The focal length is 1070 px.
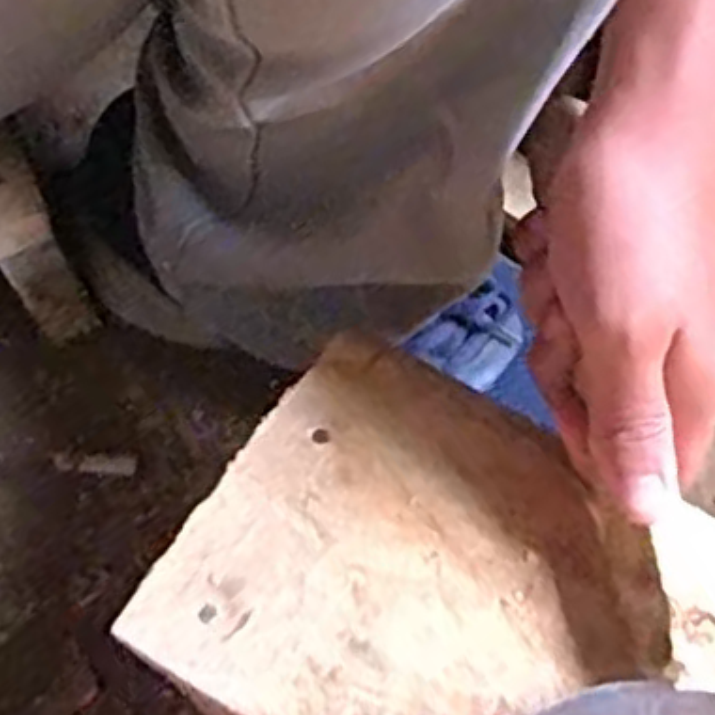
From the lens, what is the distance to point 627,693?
296mm

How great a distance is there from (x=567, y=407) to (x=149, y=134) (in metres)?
0.189

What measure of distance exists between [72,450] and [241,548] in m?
0.190

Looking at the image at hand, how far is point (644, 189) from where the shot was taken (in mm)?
275

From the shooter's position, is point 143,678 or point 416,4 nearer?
point 416,4

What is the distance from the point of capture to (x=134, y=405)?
0.516 m

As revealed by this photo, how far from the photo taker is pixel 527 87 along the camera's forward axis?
0.284m

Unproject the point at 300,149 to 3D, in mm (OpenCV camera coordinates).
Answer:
(-18, -69, 355)

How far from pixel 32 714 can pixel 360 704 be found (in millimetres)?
194

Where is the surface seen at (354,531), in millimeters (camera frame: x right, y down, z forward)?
(1, 51, 342)

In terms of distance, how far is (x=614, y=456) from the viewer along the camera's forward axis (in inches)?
11.86

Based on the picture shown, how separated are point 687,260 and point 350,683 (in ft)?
0.496

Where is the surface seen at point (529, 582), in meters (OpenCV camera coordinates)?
(0.052, 0.065, 0.330)

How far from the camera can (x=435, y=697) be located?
0.320 m

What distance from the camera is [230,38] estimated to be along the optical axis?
0.934 ft

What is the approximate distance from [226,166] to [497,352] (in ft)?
0.469

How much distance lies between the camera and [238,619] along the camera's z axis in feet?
1.097

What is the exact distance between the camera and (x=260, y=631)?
333 millimetres

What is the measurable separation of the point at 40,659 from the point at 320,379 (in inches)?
7.47
